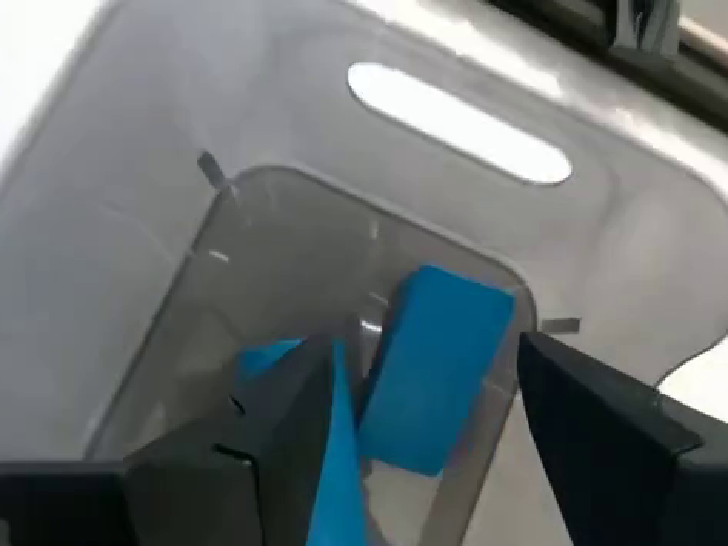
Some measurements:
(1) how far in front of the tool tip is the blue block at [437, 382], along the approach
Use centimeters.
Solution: Roughly 3.5 cm ahead of the tips.
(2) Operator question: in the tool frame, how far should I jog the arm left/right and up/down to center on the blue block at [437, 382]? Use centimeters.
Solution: It's 0.4 cm right and 2.9 cm down in the gripper's frame.
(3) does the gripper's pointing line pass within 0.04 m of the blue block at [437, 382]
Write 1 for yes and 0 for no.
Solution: 1
